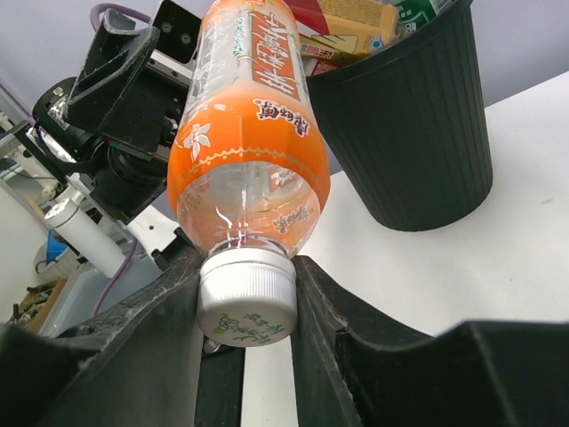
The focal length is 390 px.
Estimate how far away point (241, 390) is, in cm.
50.1
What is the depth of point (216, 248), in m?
0.122
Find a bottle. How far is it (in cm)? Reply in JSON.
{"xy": [247, 164], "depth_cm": 12.7}
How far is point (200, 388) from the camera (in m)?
0.535
